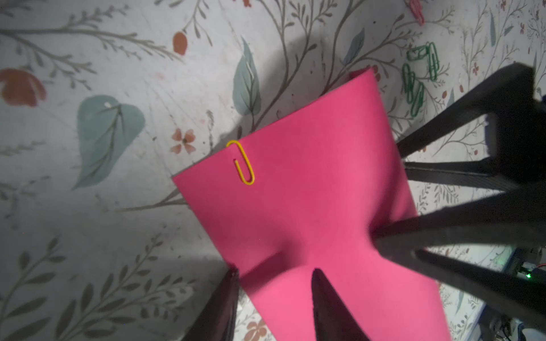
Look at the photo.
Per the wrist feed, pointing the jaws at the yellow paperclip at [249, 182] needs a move up.
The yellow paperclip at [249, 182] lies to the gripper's left.
